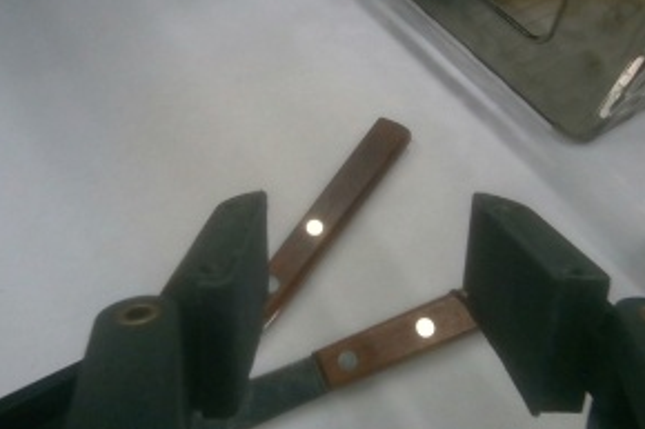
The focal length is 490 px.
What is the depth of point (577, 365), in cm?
6.9
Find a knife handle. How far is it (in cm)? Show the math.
Position in the image: (437, 323)
Edges: (386, 320), (403, 359)
Span in the image = √((403 - 386)² + (359 - 320)²) = 43 px
Physical span ≈ 1.3 cm
Depth = focal length · physical span / span in the image = 490 · 1.3 / 43 = 14.8 cm
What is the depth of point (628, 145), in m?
0.209
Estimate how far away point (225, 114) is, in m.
0.221
